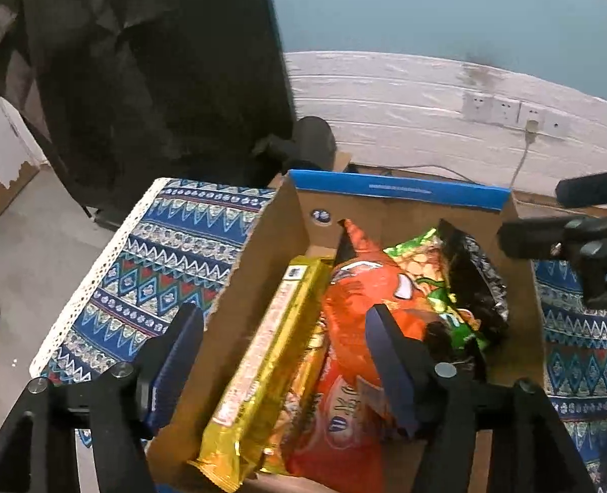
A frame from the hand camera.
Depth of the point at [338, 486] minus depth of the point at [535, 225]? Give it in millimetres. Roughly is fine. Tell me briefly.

Estimated 62 millimeters.

